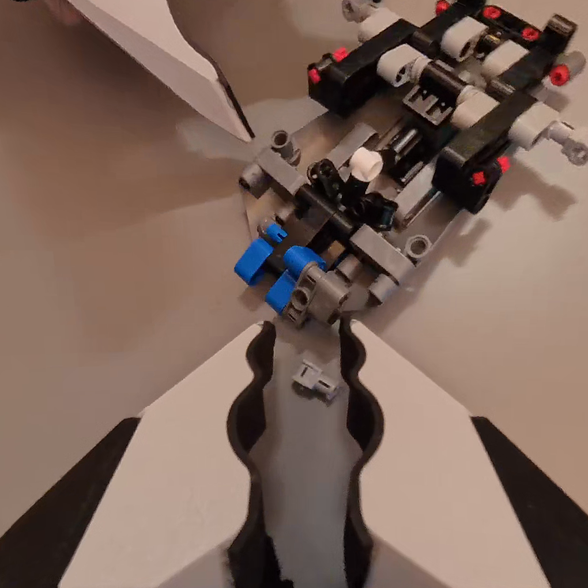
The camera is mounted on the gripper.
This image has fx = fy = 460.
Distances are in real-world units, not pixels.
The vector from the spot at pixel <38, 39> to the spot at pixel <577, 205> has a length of 24.5 centimeters.
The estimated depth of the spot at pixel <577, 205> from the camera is 15.9 centimeters.
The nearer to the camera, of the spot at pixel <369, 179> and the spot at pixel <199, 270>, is the spot at pixel <369, 179>.
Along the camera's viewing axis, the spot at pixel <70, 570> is 6.0 centimeters out.
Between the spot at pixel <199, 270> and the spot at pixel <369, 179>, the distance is 7.2 centimeters.
